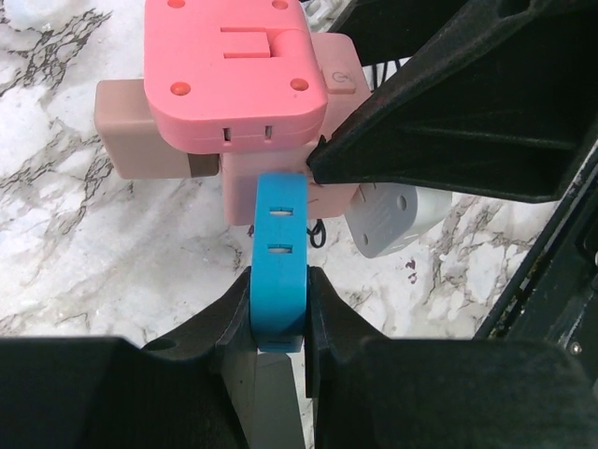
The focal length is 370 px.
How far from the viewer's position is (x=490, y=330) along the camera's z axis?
0.334m

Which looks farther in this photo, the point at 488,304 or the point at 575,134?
the point at 488,304

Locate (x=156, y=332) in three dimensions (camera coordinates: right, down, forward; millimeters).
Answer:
(-95, 68, 238)

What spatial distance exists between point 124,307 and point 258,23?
19.0cm

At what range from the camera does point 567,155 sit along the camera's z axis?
0.100 metres

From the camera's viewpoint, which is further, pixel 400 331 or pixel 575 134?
pixel 400 331

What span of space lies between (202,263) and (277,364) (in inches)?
3.32

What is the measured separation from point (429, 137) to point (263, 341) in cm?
8.2

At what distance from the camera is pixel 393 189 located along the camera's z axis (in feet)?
0.470

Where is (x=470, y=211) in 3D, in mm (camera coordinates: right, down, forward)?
(153, -16, 331)

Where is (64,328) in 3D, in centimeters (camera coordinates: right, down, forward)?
(-14.5, 6.1, 22.1)

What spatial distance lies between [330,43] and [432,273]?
0.734 ft

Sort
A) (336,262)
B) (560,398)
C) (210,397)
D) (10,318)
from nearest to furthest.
1. (560,398)
2. (210,397)
3. (10,318)
4. (336,262)

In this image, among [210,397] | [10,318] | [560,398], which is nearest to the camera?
[560,398]

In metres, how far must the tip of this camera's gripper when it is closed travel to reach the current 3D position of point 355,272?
0.149

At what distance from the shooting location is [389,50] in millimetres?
166

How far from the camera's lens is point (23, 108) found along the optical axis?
0.718 ft

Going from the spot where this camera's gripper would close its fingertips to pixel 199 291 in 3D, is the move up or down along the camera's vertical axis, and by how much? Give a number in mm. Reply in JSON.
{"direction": "down", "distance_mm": 23}

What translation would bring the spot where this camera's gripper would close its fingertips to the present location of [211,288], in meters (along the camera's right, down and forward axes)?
(-0.055, 0.022, 0.103)

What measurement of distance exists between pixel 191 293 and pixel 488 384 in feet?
0.773

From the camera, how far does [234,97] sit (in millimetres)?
107

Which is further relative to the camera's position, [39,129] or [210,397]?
[39,129]

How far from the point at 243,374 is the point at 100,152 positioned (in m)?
0.194

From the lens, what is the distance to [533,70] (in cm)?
9.3

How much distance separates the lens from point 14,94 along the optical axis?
0.714ft

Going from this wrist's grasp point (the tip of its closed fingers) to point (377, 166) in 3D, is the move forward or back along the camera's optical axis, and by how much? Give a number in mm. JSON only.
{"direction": "back", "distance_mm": 23}

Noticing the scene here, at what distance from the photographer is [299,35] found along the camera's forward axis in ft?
0.406
